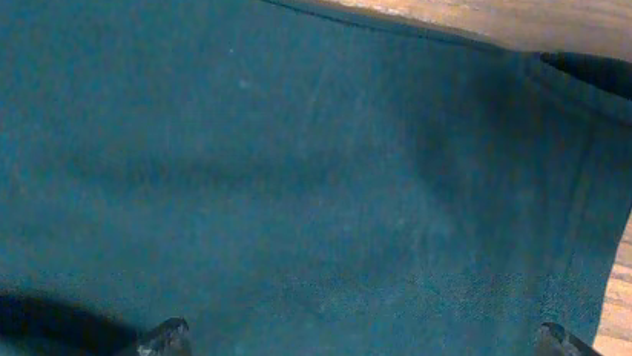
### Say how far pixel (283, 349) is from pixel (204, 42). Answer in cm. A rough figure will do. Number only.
12

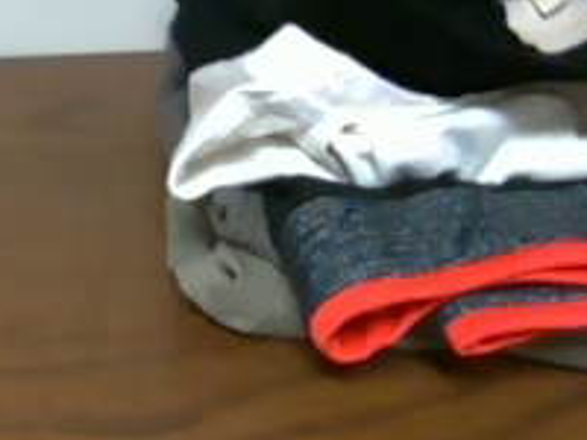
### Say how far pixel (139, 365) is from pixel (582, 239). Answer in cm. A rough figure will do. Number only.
15

